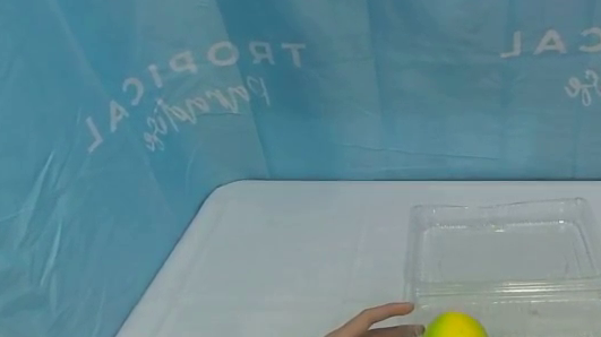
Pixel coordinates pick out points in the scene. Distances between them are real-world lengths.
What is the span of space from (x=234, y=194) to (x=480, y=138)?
385 mm

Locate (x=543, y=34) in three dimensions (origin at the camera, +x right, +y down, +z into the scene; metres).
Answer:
(0.301, -0.185, 0.630)

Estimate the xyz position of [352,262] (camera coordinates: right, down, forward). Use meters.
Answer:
(0.068, 0.130, 0.699)

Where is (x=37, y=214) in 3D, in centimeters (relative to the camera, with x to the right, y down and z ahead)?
(-22.9, 4.3, 55.0)

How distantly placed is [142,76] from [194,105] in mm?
91

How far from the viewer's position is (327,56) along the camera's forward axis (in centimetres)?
71.4

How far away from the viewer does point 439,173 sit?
0.831m

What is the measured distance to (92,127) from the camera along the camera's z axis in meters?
0.627

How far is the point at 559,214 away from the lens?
673 millimetres

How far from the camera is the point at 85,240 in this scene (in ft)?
2.045

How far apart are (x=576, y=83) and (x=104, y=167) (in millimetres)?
579

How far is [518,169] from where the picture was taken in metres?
0.786

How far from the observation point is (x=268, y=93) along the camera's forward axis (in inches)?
30.79

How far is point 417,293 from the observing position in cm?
63.0

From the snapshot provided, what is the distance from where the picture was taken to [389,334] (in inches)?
21.50
